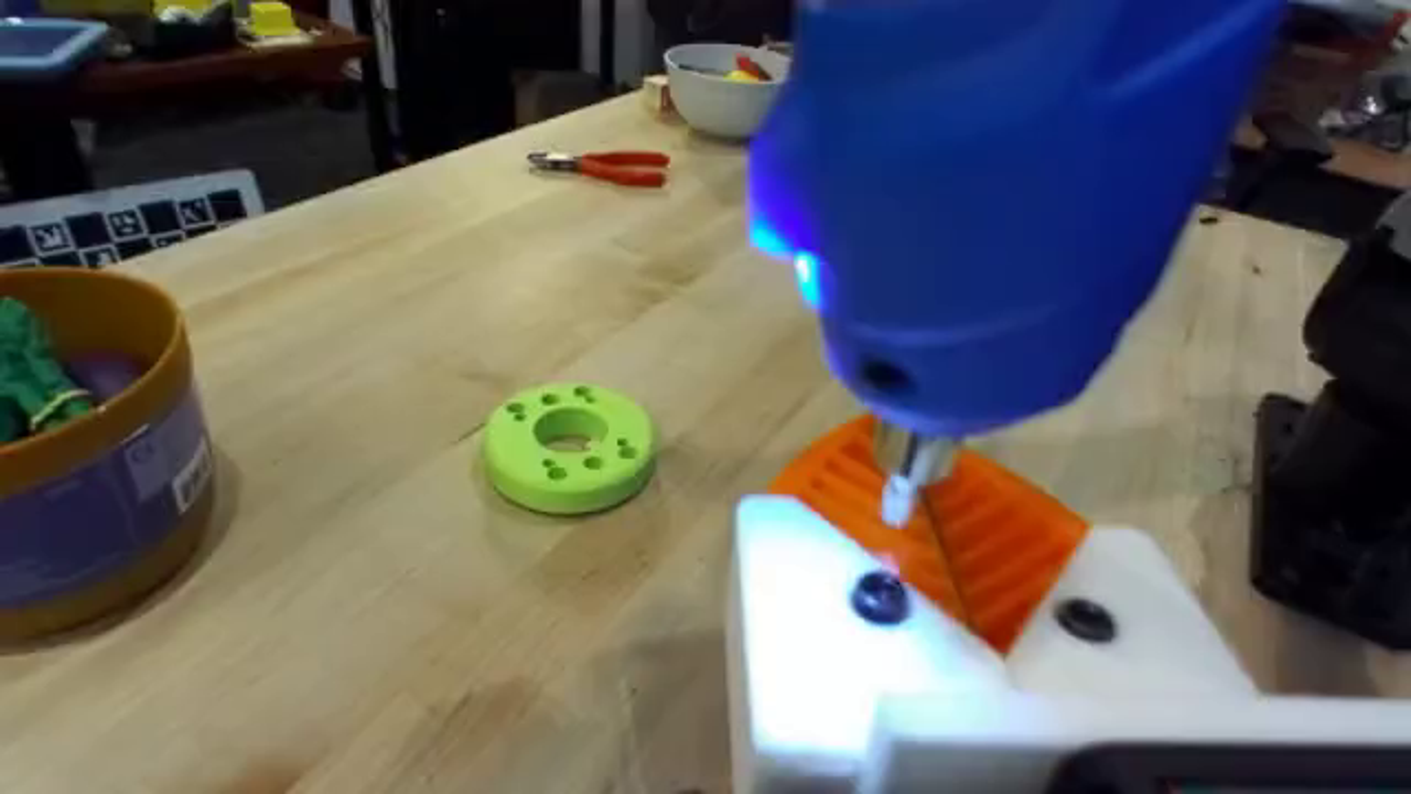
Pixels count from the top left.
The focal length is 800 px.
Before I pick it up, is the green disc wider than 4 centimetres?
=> yes
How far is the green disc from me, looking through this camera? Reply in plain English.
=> Relative to the camera, the green disc sits at a depth of 43.6 centimetres.
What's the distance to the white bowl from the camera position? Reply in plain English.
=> The camera sees the white bowl at a depth of 83.5 centimetres.
